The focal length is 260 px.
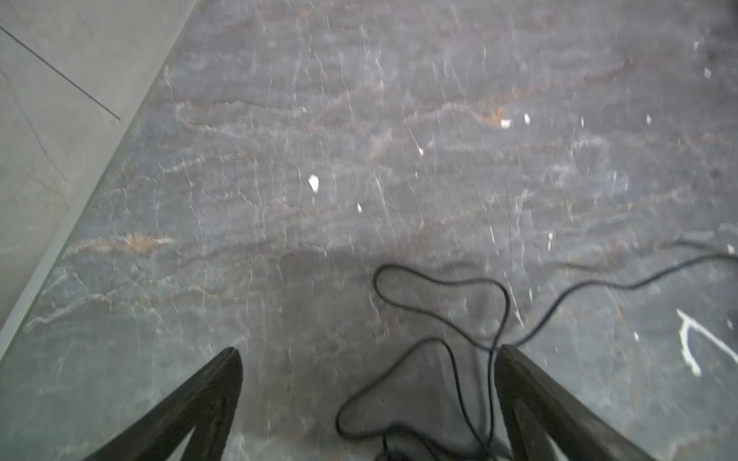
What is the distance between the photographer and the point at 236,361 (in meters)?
0.09

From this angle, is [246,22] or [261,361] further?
[246,22]

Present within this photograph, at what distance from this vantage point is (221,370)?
0.277 ft

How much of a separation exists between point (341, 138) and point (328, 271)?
8.5 centimetres

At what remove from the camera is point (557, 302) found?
13.1 centimetres

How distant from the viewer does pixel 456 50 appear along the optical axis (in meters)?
0.20

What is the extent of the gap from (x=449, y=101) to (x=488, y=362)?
0.496 feet

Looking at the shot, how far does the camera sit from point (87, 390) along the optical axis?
0.442ft

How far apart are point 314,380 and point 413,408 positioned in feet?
0.16

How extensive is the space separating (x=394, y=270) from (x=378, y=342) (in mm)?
35

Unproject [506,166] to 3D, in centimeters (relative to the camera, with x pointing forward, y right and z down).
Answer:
(15.9, 8.5, -3.0)

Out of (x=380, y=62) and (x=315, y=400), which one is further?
(x=380, y=62)

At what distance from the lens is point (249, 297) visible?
145 mm

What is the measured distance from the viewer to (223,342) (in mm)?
138

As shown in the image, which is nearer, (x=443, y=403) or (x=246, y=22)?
(x=443, y=403)

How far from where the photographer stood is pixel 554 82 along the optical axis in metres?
0.18

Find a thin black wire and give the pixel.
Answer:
[441,315]

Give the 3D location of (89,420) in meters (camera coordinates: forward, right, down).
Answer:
(0.130, -0.140, 0.095)
